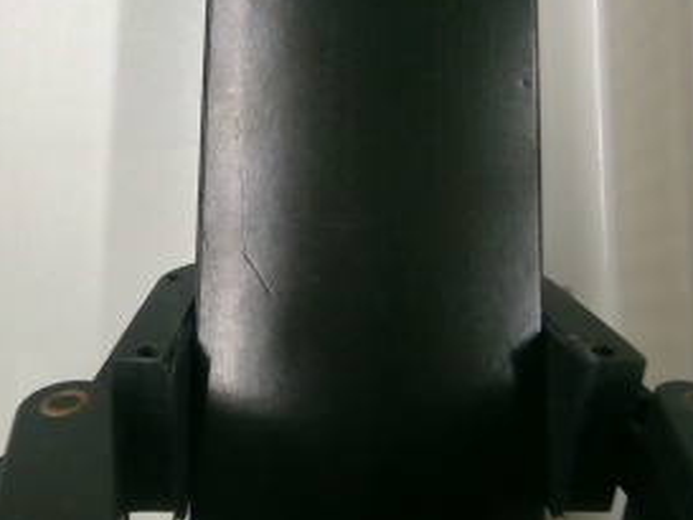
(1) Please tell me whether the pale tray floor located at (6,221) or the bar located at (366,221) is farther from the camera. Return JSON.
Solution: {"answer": "pale tray floor"}
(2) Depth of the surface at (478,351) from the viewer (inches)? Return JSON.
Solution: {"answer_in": 3.0}
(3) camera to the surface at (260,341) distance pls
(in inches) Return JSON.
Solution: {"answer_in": 3.0}
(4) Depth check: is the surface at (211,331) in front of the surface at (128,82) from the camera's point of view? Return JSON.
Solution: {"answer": true}
